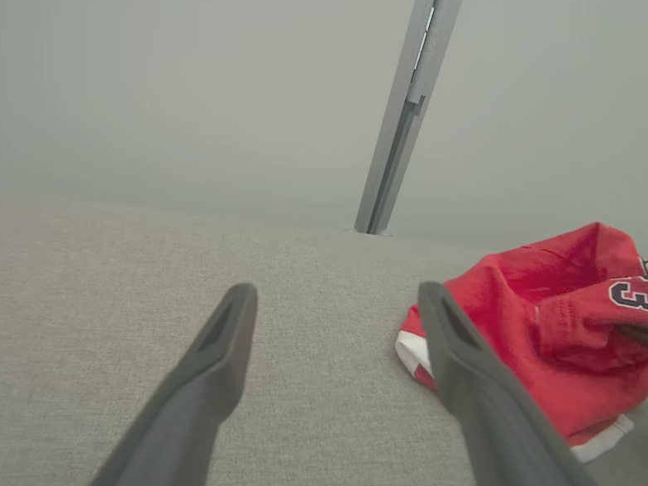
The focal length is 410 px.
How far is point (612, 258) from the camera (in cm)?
27.2
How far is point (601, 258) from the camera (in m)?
0.281
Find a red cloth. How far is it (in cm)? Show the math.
Pixel: (574, 364)
Endpoints: (538, 243), (641, 401)
Apparent span = √((641 − 538)² + (401 − 243)²) = 189 px
Physical span ≈ 12.2 cm
Depth = focal length × physical span ÷ apparent span = 410 × 12.2 ÷ 189 = 26.5 cm
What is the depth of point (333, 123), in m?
0.705
